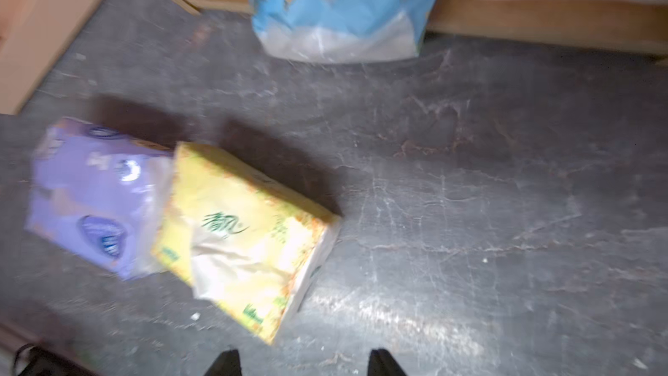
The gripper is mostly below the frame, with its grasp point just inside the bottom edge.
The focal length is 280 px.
**Which way is the purple pack at (101, 173) from the fingertips, left or right, and how far? [inches]**
6 left

**How far must you still advance to be level with the yellow-green tissue pack at (247, 238)? [inches] Number only.**
4

**Fingertips to the blue pack at (337, 9): how far? [inches] Number only.**
6

**On the wrist camera, does the arm need to shift up or down to be pointed dead at the purple pack at (101, 173)?**
up

